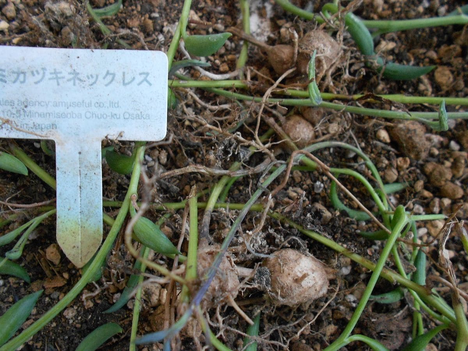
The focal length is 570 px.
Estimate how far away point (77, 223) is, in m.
0.140
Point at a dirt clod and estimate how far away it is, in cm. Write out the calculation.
Pixel: (411, 139)
Endpoints: (397, 123), (426, 156)
Span in pixels = √((426 − 397)² + (156 − 123)²) = 44 px
Physical span ≈ 1.3 cm
Depth = focal length × physical span / span in pixels = 570 × 1.3 / 44 = 16.8 cm
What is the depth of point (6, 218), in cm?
14.7
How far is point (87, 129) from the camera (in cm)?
14.1
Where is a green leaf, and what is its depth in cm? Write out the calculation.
Pixel: (401, 70)
Endpoints: (376, 68), (435, 67)
Span in pixels = √((435 − 376)² + (68 − 67)²) = 59 px
Physical span ≈ 1.8 cm
Depth = focal length × physical span / span in pixels = 570 × 1.8 / 59 = 17.4 cm
